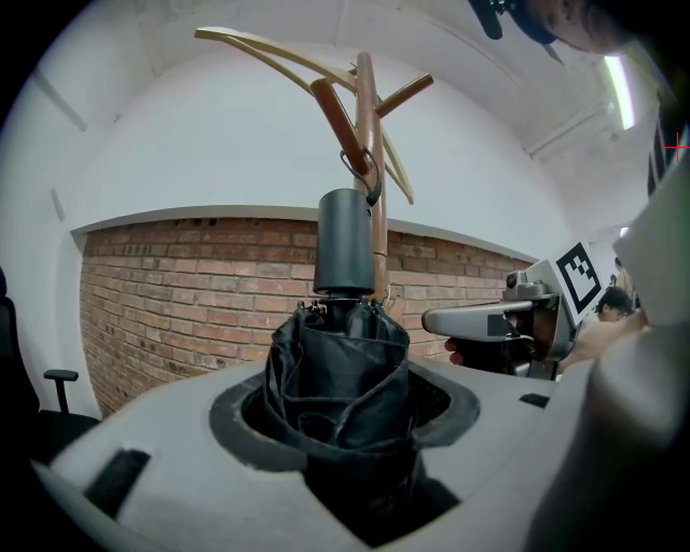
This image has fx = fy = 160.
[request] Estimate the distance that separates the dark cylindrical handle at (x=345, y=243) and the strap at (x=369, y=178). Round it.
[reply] It's about 9 cm.
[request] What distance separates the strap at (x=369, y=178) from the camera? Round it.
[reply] The strap at (x=369, y=178) sits about 14 cm away.
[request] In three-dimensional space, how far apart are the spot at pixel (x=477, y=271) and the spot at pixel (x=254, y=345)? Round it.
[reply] Around 105 cm.
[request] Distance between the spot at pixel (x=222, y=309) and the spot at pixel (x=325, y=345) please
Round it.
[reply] It comes to 60 cm.
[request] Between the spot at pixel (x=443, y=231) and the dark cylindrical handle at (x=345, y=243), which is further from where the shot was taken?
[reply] The spot at pixel (x=443, y=231) is further.
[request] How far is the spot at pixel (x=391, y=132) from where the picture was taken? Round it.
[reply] Close to 52 cm.
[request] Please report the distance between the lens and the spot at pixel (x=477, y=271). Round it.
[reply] Looks like 71 cm.
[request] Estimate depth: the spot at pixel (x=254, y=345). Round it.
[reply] It's 50 cm away.
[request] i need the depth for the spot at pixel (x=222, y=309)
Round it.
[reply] About 49 cm.
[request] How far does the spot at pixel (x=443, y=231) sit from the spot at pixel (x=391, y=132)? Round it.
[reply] About 45 cm, straight-line.
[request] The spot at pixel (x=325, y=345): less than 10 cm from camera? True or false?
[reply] True.
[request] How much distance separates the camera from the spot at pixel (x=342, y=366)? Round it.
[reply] Maybe 7 cm.
